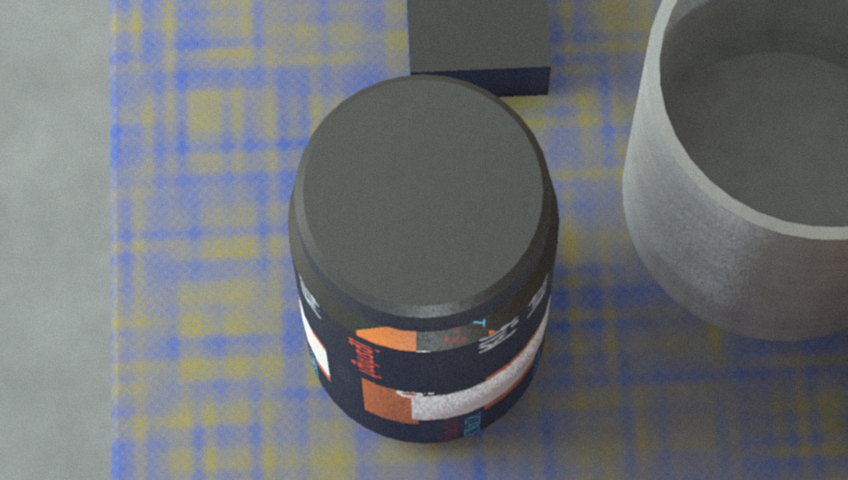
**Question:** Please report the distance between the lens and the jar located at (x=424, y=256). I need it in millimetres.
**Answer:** 550

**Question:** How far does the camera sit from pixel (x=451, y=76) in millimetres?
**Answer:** 665

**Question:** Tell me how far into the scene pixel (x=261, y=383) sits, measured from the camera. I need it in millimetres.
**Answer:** 656

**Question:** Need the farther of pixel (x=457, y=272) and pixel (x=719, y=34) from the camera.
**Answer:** pixel (x=719, y=34)

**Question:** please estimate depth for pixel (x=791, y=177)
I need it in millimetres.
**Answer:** 669

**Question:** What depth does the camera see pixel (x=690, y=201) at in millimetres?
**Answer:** 596

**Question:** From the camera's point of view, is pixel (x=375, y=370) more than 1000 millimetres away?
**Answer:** No

